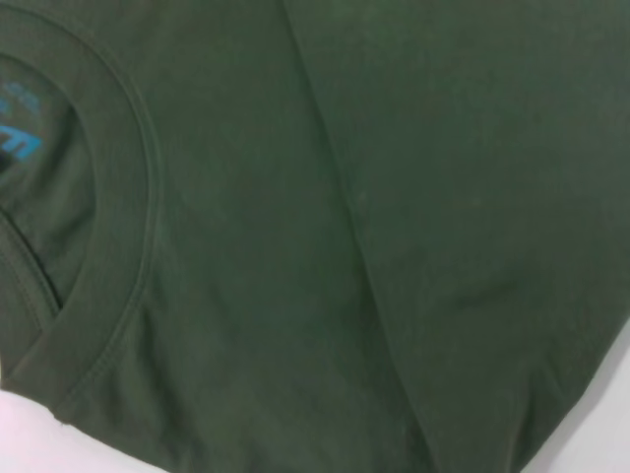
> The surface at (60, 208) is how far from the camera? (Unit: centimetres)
23.7
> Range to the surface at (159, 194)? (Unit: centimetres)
23.3
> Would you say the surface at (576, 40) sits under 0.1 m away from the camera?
Nope.
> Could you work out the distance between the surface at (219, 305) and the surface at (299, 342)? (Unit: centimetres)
3.4
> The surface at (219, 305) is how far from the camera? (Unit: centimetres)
22.5
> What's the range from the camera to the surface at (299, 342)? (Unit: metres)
0.221
